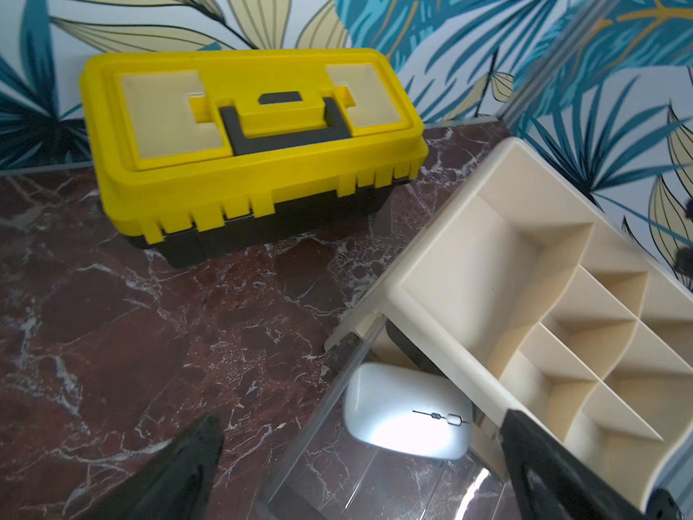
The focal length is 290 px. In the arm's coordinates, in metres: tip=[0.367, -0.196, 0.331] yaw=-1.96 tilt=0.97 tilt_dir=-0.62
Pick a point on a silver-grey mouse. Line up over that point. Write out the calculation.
Silver-grey mouse: pixel (406, 412)
Where the gripper would land: (282, 415)
Offset right in the image ≈ 0.079 m
Offset up in the image ≈ 0.003 m
Image right, in the arm's axes = (cos(yaw), sin(yaw)) = (cos(-1.96), sin(-1.96)) = (-0.379, -0.925)
Image up, in the arm's axes = (-sin(yaw), cos(yaw)) = (0.925, -0.379)
Move = offset right × image right + offset up × image up = 0.079 × (-0.379, -0.925) + 0.003 × (0.925, -0.379) = (-0.027, -0.074) m
Goal = tip + move = (0.367, -0.196) + (-0.027, -0.074) = (0.340, -0.270) m
Length of the move = √((-0.027)² + (-0.074)²) = 0.079 m
Lined up to begin with (within 0.02 m)? 0.079 ≥ 0.02, so no
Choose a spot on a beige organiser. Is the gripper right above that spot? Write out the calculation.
Beige organiser: pixel (545, 313)
Where the gripper would land: (282, 415)
Offset right in the image ≈ 0.144 m
Offset up in the image ≈ 0.059 m
Image right, in the arm's axes = (cos(yaw), sin(yaw)) = (cos(-1.96), sin(-1.96)) = (-0.379, -0.925)
Image up, in the arm's axes = (-sin(yaw), cos(yaw)) = (0.925, -0.379)
Move = offset right × image right + offset up × image up = 0.144 × (-0.379, -0.925) + 0.059 × (0.925, -0.379) = (0.000, -0.156) m
Goal = tip + move = (0.367, -0.196) + (0.000, -0.156) = (0.367, -0.352) m
Length of the move = √(0.000² + (-0.156)²) = 0.156 m
Lined up (within 0.02 m)? 0.156 ≥ 0.02, so no
